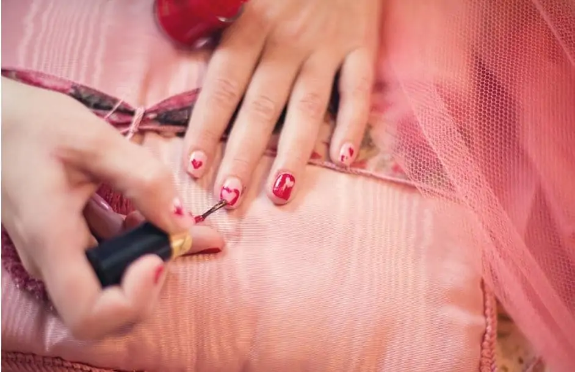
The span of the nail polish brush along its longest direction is 7.2 cm.
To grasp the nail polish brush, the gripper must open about 1.3 cm.
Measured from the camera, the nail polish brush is 43.1 cm away.
